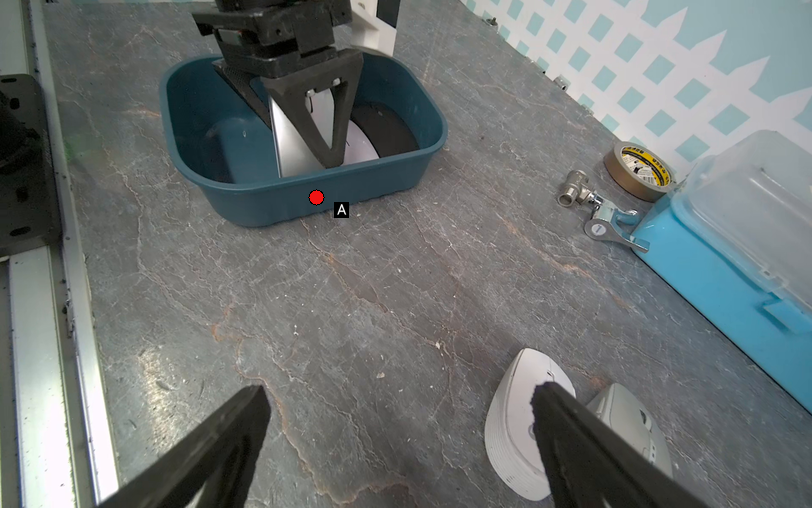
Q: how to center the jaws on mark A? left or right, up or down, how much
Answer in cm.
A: Left: 7.8 cm, up: 0.9 cm
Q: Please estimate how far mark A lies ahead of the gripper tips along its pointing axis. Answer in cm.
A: 18.4 cm
